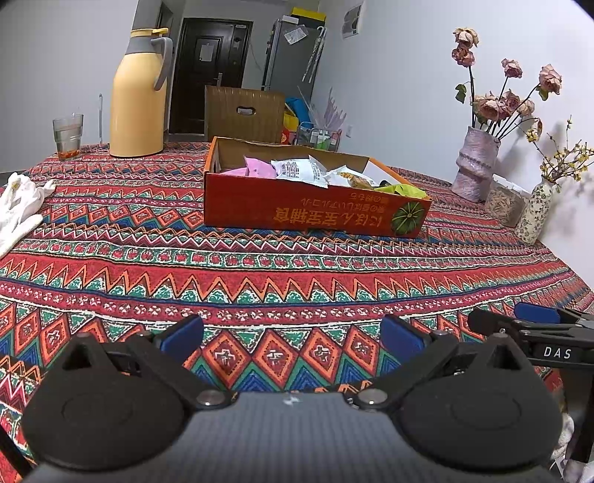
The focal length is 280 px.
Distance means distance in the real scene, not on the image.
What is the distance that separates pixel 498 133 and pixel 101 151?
45.12 inches

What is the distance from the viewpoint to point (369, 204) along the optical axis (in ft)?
1.18

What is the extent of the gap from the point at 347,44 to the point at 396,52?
86.3cm

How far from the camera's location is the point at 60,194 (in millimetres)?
335

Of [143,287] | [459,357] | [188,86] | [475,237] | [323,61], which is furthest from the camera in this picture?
[188,86]

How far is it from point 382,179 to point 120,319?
0.49 meters

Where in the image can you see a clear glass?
[68, 135]

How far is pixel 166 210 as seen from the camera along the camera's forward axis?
349 mm

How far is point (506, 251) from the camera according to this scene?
0.47 m

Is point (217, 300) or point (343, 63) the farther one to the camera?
point (343, 63)

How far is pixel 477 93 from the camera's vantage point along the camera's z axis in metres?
0.79

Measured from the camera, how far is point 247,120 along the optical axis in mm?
1170

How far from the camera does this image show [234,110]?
112.8 centimetres

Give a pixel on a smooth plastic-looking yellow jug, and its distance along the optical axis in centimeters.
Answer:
[139,100], 47.4 centimeters

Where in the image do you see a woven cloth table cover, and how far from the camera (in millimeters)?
(297, 267), 294 millimeters

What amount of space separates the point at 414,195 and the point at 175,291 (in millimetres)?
342

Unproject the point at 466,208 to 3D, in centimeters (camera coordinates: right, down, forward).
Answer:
(49.6, -11.5, 67.8)

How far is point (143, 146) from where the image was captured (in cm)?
53.8

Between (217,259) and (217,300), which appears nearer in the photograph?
(217,300)

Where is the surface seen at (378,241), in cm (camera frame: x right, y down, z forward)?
(12.2, -1.0, 38.5)

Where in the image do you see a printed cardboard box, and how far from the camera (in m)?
(315, 213), 0.351 m
